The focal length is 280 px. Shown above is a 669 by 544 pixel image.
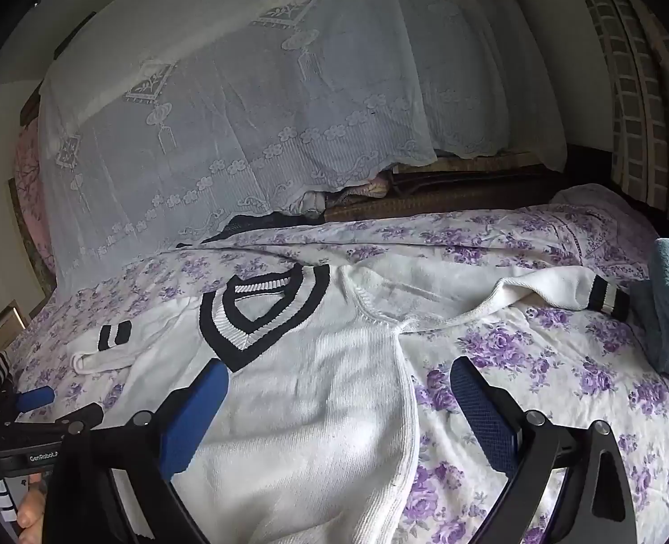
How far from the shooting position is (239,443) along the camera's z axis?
18.6cm

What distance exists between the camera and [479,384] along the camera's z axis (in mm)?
84

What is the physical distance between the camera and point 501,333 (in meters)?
0.240

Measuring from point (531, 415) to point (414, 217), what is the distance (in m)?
0.465

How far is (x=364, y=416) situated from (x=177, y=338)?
0.297 meters

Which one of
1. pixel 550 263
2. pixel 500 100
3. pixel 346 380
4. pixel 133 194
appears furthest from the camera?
pixel 133 194

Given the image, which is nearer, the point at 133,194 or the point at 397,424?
the point at 397,424

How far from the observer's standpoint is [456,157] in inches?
23.41

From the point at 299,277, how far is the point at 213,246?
33.2 cm

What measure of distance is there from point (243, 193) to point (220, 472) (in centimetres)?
68.5

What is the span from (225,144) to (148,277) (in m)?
0.399

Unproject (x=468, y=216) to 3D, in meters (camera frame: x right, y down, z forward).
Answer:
(0.243, -0.102, 0.454)

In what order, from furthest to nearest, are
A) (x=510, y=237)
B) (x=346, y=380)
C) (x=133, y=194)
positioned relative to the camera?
1. (x=133, y=194)
2. (x=510, y=237)
3. (x=346, y=380)

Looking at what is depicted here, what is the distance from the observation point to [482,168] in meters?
0.598

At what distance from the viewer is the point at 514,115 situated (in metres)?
0.532

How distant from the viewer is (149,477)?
0.131 feet

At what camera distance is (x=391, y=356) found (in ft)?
0.821

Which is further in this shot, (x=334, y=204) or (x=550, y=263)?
(x=334, y=204)

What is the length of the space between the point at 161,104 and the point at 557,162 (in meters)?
1.134

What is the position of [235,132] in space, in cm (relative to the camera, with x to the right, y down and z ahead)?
(-26.5, -37.2, 63.7)

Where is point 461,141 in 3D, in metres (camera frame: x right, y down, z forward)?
(0.302, -0.315, 0.559)

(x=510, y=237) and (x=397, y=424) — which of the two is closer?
(x=397, y=424)

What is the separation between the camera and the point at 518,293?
0.263 metres
